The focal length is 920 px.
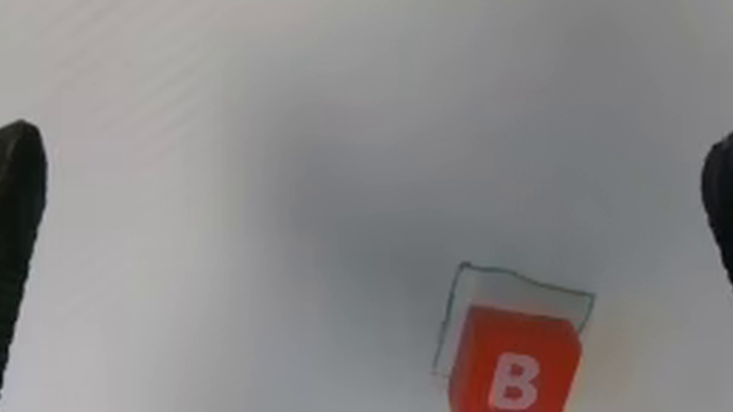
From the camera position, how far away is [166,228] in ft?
0.815

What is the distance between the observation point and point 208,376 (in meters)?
0.267

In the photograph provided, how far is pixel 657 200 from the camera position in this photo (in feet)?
0.827

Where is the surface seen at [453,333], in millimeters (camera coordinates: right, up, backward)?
(24, -36, -265)

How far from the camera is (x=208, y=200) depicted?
9.69 inches

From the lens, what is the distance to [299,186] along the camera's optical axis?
9.67 inches

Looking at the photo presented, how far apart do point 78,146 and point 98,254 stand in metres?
0.032

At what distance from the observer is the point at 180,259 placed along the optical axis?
0.828 feet

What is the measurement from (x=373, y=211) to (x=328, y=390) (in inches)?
2.29

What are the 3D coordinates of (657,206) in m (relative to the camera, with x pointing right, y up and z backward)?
(0.077, 0.000, -0.253)

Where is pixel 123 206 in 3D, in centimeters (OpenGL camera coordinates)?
(-6.6, 0.0, -24.5)

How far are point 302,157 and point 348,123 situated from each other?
15 millimetres

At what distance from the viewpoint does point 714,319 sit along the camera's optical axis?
0.876 feet

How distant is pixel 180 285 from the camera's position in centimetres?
25.5

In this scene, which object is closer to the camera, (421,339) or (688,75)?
(688,75)

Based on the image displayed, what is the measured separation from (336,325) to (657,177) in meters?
0.096

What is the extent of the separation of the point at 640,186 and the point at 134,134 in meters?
0.135

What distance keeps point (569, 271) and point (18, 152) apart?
17.8 cm

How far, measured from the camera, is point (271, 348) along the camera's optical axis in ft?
0.866

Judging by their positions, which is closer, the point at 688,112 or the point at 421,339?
the point at 688,112
